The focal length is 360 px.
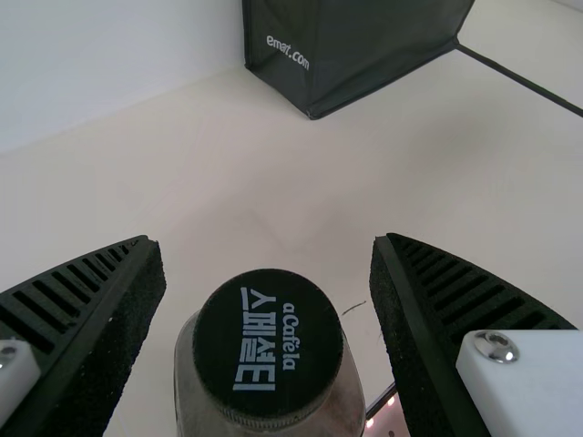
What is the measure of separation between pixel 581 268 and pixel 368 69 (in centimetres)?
28.7

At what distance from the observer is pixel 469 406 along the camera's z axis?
0.204 feet

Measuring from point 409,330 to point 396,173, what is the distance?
0.968 ft

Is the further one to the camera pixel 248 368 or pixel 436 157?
pixel 436 157

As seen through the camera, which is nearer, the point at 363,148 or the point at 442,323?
the point at 442,323

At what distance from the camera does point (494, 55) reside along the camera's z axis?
20.10 inches

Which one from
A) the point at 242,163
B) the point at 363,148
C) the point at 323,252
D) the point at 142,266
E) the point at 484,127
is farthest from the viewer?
the point at 484,127

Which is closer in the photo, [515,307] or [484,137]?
[515,307]

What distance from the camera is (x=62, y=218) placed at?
300mm

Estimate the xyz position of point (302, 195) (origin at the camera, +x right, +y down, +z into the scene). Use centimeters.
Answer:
(1.1, -1.7, 33.3)

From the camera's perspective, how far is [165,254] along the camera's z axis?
0.287m

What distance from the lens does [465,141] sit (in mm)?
393

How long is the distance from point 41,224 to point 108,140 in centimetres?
10.6

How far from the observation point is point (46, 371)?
2.63 inches

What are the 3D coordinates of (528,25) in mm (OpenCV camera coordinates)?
(386, -305, 573)

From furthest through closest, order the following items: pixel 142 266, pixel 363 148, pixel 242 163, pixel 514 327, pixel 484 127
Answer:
pixel 484 127 → pixel 363 148 → pixel 242 163 → pixel 142 266 → pixel 514 327

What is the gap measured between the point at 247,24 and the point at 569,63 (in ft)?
1.529

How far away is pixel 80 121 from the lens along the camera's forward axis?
0.366 meters

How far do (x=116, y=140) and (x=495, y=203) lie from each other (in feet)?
1.250

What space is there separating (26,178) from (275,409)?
1.144 ft

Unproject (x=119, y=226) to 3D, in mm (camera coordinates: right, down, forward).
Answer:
(-145, 11, 299)

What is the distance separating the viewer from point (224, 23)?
0.398m

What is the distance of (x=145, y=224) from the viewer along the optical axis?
0.303 metres
